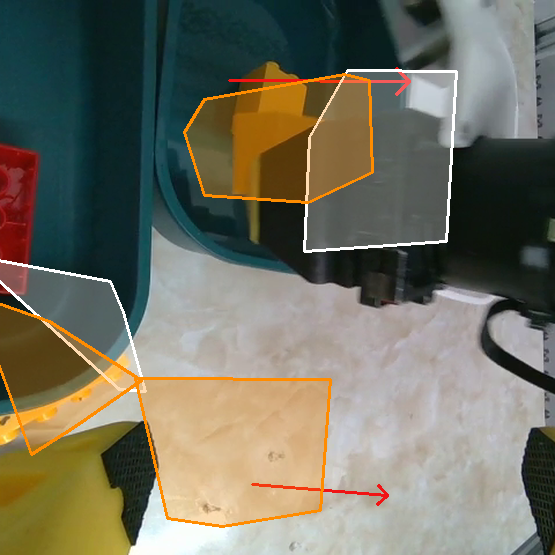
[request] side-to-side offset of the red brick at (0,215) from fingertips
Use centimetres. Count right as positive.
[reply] -14.7
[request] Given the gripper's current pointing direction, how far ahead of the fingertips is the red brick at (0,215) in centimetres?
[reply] 11.7
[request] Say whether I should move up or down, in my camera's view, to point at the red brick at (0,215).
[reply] up
